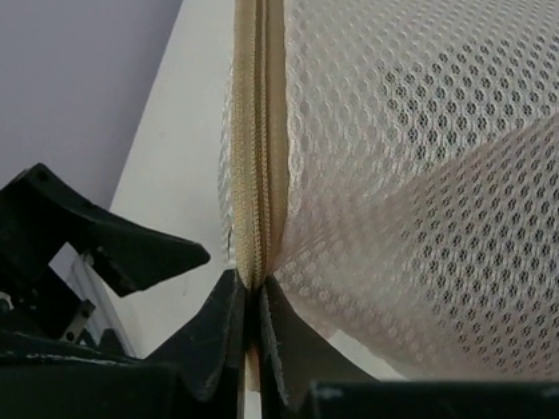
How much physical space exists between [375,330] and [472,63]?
0.087 meters

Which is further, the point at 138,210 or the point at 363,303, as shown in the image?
the point at 138,210

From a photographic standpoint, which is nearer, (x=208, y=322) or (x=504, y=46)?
(x=208, y=322)

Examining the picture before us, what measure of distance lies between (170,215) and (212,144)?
0.107 m

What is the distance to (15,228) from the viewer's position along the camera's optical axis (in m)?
0.292

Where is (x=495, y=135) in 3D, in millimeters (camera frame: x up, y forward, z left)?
(22, 157, -64)

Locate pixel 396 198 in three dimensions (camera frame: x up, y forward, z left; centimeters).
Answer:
(0.3, 15.5, -3.4)

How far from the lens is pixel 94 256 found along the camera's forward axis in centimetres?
32.2

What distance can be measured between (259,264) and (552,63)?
0.115 meters

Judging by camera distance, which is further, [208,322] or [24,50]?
[24,50]

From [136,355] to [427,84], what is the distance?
544mm

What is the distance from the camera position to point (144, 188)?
0.666 metres

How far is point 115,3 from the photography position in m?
0.668

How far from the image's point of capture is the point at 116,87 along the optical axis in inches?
28.28

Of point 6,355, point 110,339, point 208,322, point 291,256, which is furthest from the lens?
point 110,339

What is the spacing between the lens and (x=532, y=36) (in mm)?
172

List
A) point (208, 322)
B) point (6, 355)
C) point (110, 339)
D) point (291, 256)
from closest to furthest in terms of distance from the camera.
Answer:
point (208, 322)
point (291, 256)
point (6, 355)
point (110, 339)

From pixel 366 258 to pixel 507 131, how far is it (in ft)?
0.185

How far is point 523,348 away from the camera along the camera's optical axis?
168 mm

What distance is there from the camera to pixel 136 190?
26.95 inches

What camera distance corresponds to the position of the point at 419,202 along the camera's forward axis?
15.7 centimetres

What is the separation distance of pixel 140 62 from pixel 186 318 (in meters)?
0.378

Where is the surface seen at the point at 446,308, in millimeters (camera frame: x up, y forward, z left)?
(-30, 164, -51)
